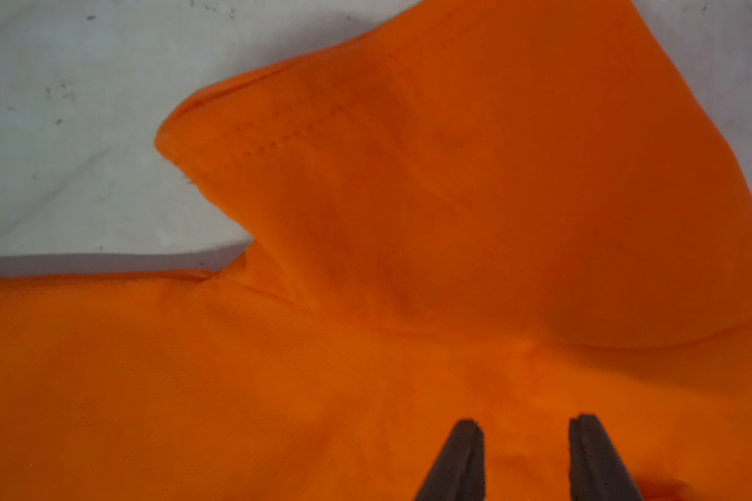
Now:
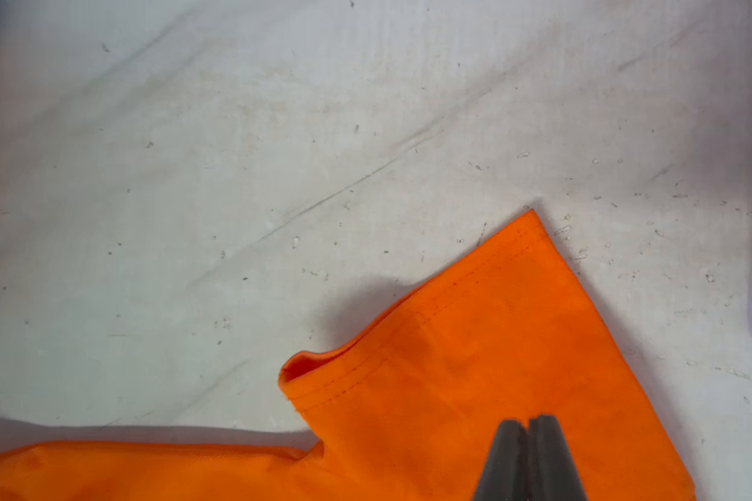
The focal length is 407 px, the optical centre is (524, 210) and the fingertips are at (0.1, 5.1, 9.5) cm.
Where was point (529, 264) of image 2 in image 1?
out of view
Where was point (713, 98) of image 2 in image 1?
out of view
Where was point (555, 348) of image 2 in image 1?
[602, 114]
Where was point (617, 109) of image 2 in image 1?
out of view
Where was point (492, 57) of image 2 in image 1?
out of view
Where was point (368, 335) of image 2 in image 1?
[310, 61]
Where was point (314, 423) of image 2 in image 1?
[223, 197]
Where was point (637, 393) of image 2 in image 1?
[720, 168]
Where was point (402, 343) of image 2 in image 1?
[368, 95]
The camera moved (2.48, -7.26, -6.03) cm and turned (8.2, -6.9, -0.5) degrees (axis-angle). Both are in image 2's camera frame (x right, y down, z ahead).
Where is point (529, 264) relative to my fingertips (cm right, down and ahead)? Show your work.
Same point in image 1: out of view, so can't triangulate
Depth by eye ≈ 19.7 cm
Right of the camera = (x - centre x) · depth / focal length = (529 - 524) · 19.7 / 407 = 0.2 cm
Down from the camera = (y - centre y) · depth / focal length = (264 - 210) · 19.7 / 407 = 2.6 cm
From the fingertips = (right, down, depth) - fingertips = (0.2, 2.6, 19.7) - (0.1, 5.1, 9.5) = (0.1, -2.5, 10.2) cm
Between the fingers? no
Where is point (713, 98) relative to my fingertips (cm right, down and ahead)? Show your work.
Same point in image 1: out of view, so can't triangulate
Depth by eye ≈ 19.8 cm
Right of the camera ≈ 9.2 cm
Down from the camera ≈ -5.1 cm
From the fingertips = (right, down, depth) - fingertips = (9.2, -5.1, 19.8) - (0.1, 5.1, 9.5) = (9.1, -10.2, 10.3) cm
Between the fingers? no
